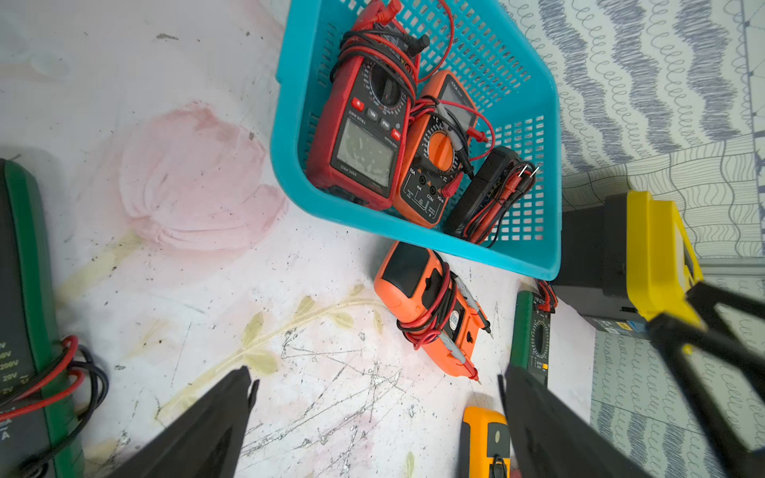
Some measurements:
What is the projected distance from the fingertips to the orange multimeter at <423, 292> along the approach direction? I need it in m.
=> The orange multimeter at <423, 292>: 0.153 m.
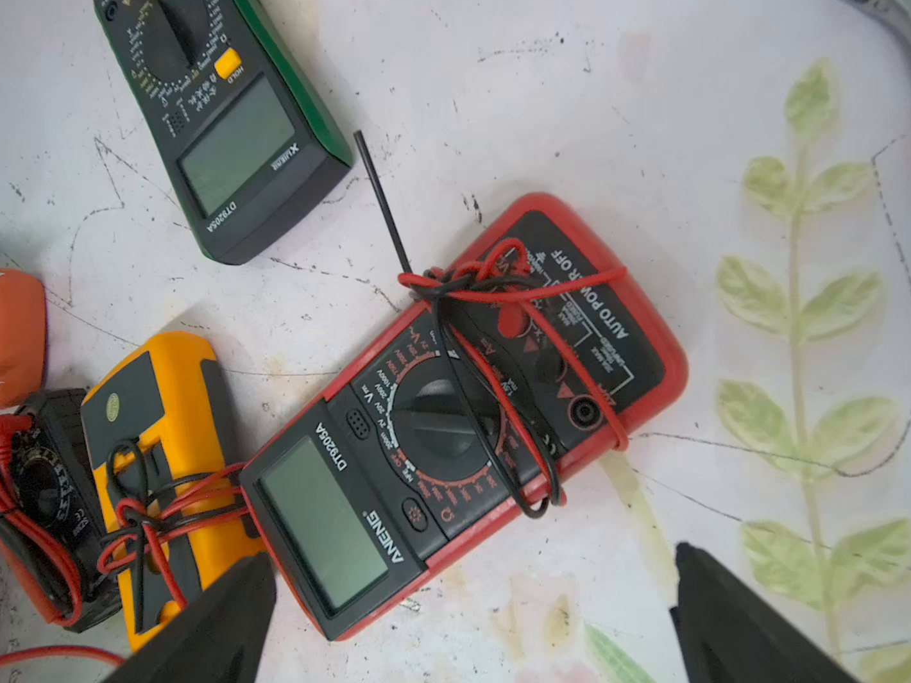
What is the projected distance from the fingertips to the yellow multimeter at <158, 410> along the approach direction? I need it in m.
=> The yellow multimeter at <158, 410>: 0.104 m.
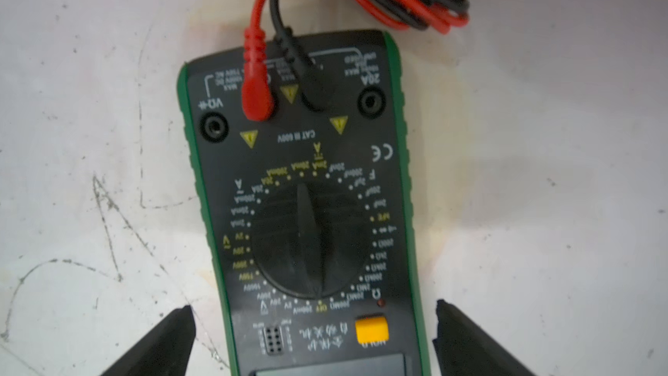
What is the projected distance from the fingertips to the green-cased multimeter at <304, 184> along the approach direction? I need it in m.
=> The green-cased multimeter at <304, 184>: 0.019 m.
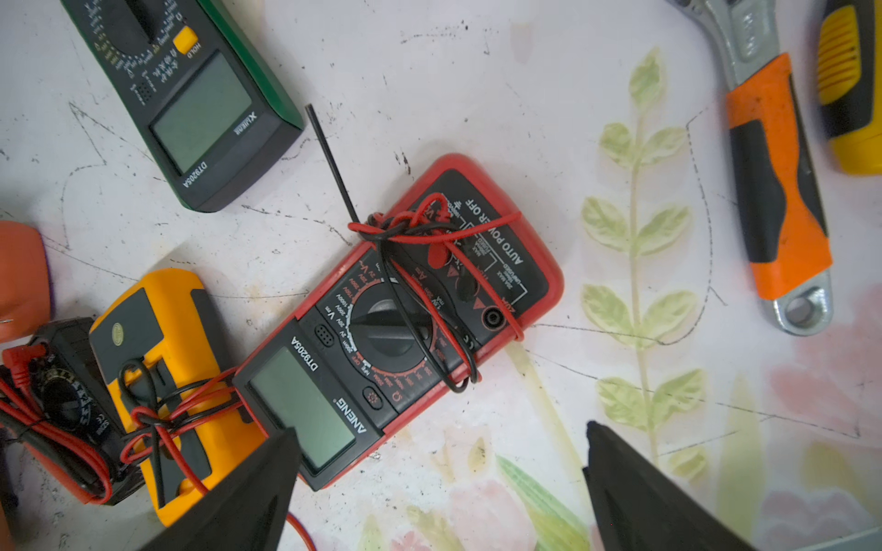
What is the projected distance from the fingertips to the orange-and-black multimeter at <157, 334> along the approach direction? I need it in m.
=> The orange-and-black multimeter at <157, 334>: 0.083 m.
